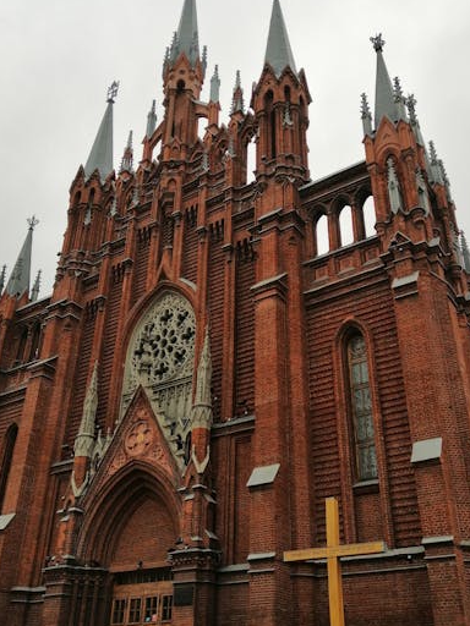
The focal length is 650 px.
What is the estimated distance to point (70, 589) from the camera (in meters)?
19.8

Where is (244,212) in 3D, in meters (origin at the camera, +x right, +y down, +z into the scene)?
(0.34, -3.71, 24.11)

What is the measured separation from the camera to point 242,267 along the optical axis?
23241 mm

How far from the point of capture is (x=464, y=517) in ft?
47.7

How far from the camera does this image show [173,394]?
2251cm

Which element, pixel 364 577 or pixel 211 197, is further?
pixel 211 197

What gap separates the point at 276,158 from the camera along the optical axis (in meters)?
23.8

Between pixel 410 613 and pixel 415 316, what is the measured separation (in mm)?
7389

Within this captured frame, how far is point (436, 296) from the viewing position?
17.9 m

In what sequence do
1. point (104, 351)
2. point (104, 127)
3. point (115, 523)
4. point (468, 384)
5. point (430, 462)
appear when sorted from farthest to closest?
point (104, 127) → point (104, 351) → point (115, 523) → point (468, 384) → point (430, 462)

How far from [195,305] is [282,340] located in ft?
16.2

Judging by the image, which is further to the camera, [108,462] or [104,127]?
[104,127]

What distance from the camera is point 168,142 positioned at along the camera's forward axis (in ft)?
95.7

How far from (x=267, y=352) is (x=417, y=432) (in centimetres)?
522

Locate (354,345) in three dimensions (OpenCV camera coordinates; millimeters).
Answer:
(3572, 972, 19417)

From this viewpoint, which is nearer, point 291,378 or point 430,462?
point 430,462

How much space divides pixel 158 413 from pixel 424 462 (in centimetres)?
921

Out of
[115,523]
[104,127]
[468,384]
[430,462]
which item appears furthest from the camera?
[104,127]

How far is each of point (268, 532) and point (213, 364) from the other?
670 centimetres

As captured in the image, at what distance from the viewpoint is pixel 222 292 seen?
912 inches

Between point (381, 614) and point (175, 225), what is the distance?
53.9 ft

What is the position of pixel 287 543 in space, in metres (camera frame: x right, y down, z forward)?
(1.33, 5.90, 16.43)

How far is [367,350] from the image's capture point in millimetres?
18566
